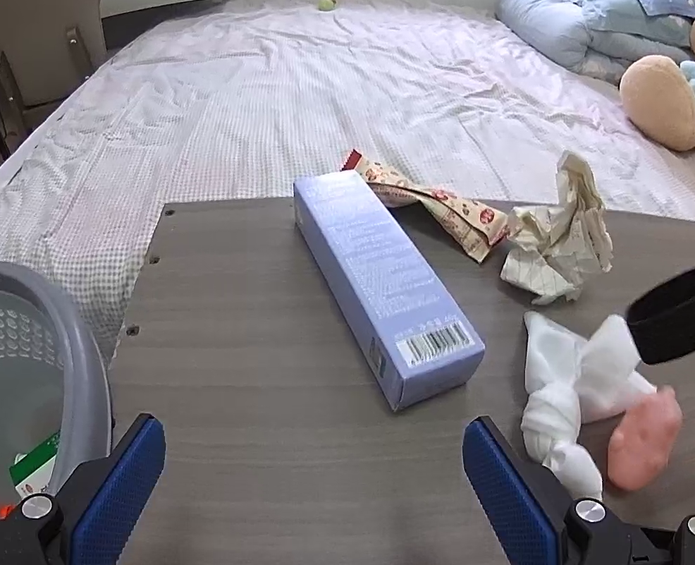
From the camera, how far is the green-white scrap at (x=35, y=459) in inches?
11.1 inches
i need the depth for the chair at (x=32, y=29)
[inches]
30.6 inches
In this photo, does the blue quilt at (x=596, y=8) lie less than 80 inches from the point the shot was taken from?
yes
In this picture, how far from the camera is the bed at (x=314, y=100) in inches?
25.1 inches
